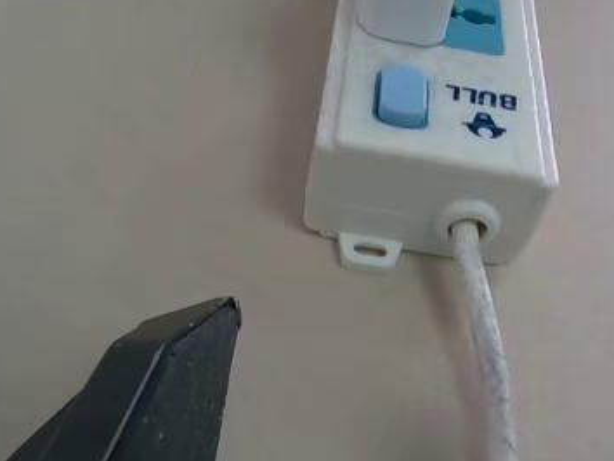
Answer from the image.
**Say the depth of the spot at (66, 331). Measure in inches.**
6.3 in

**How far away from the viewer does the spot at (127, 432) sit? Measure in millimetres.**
67 mm

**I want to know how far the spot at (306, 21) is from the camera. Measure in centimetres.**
23.7 cm

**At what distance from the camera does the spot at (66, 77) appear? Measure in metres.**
0.208 m

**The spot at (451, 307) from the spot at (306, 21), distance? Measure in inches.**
4.6 in

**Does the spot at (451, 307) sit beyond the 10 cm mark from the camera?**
yep

